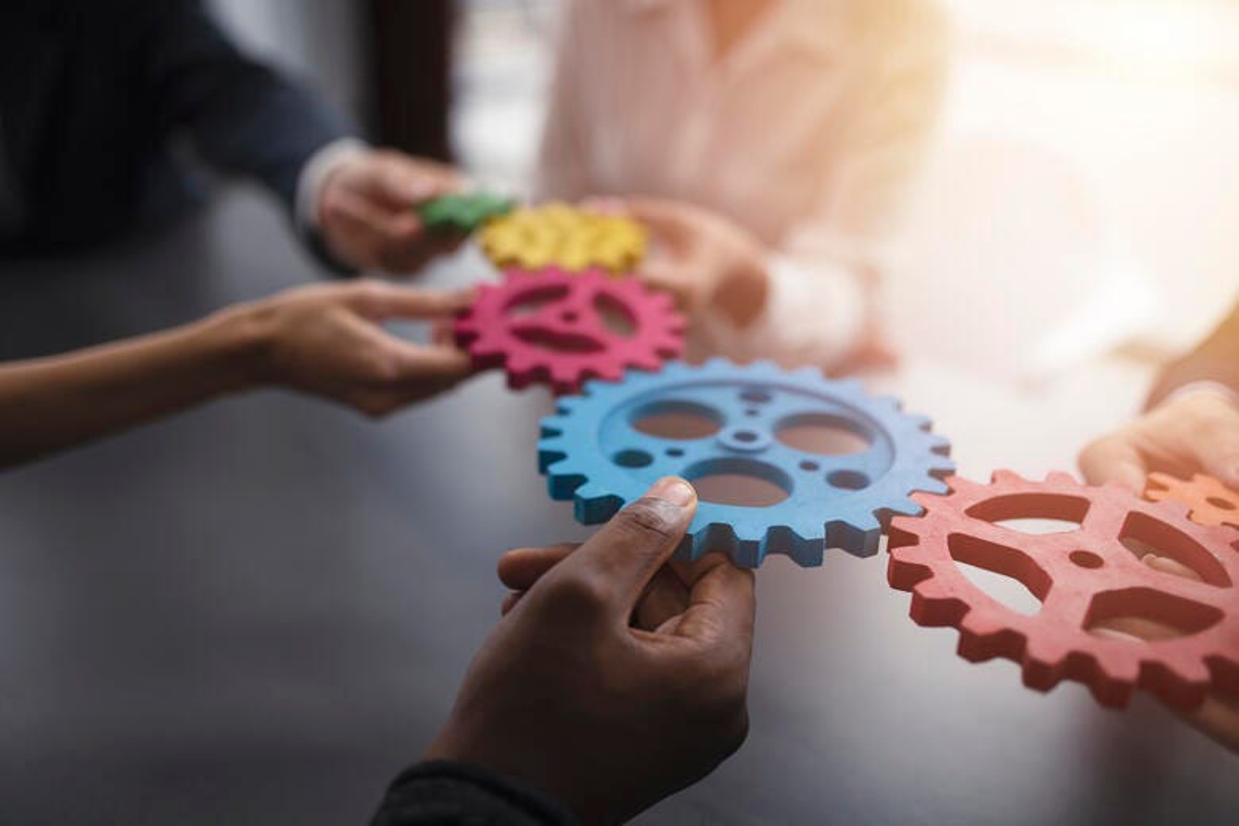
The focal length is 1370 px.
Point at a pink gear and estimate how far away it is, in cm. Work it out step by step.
Location: (567, 328)
Edges: (453, 328), (683, 328)
Apparent span = 683 - 453 = 230 px
Real span ≈ 10.7 cm
Depth = focal length * real span / apparent span = 1370 * 10.7 / 230 = 63.7 cm
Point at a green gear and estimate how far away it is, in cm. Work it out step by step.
Location: (463, 212)
Edges: (421, 218), (515, 204)
Apparent span = sqrt((515 - 421)^2 + (218 - 204)^2) = 95 px
Real span ≈ 5.4 cm
Depth = focal length * real span / apparent span = 1370 * 5.4 / 95 = 77.9 cm
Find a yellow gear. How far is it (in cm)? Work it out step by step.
Location: (564, 240)
Edges: (482, 237), (645, 243)
Apparent span = sqrt((645 - 482)^2 + (243 - 237)^2) = 163 px
Real span ≈ 8.8 cm
Depth = focal length * real span / apparent span = 1370 * 8.8 / 163 = 74.0 cm
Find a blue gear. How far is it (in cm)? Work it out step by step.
Location: (748, 448)
Edges: (542, 436), (949, 474)
Apparent span = sqrt((949 - 542)^2 + (474 - 436)^2) = 409 px
Real span ≈ 16.0 cm
Depth = focal length * real span / apparent span = 1370 * 16.0 / 409 = 53.6 cm
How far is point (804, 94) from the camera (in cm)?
87.9
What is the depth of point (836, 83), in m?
0.87
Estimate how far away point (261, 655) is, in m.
0.59
